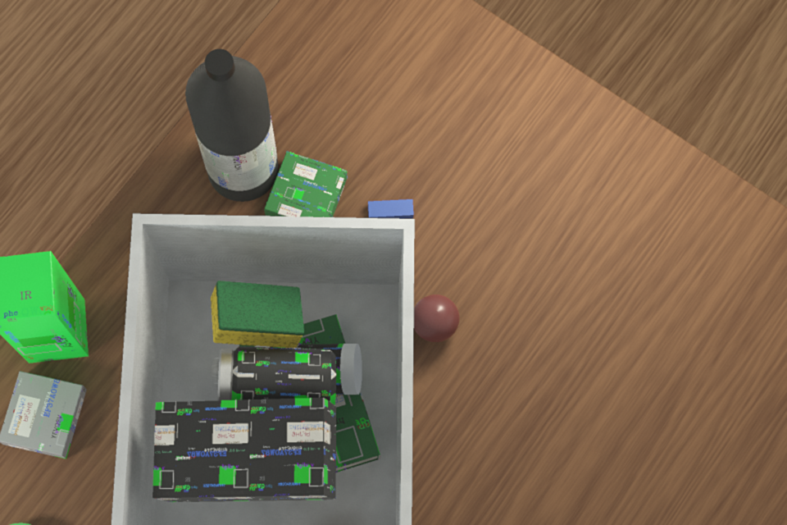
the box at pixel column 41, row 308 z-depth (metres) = 1.5
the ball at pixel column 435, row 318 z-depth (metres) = 1.7
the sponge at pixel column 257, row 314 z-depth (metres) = 1.5
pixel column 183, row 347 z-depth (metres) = 1.7
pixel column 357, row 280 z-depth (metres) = 1.7
